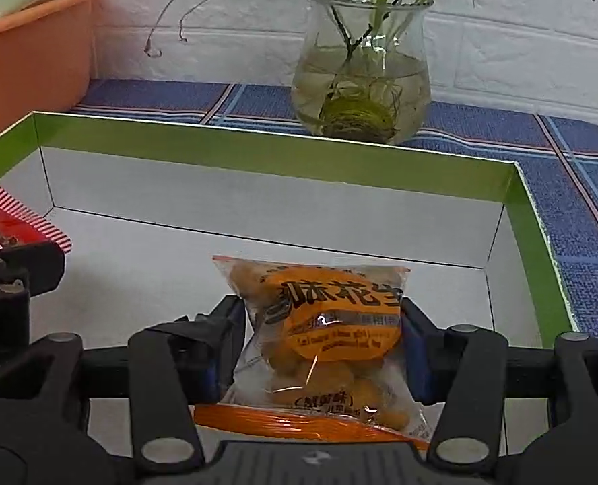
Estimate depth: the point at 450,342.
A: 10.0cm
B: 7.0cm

A

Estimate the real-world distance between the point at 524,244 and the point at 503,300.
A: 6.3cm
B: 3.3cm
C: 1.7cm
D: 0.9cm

B

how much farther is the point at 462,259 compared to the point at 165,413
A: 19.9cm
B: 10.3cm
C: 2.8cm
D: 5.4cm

A

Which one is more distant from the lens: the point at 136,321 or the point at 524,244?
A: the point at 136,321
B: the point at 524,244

A

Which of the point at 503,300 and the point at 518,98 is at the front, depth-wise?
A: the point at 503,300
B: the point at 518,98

A

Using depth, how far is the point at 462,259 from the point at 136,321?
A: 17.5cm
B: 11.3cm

A

